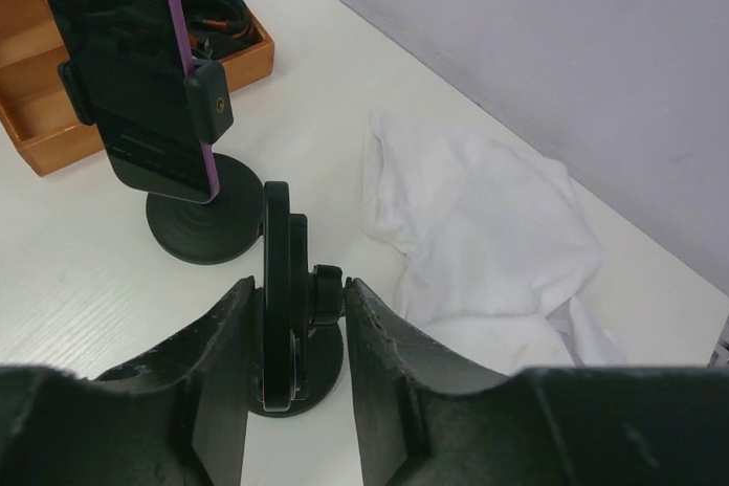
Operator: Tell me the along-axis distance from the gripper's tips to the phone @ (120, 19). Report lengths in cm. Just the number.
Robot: 12.0
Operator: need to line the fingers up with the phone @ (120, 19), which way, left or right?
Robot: left
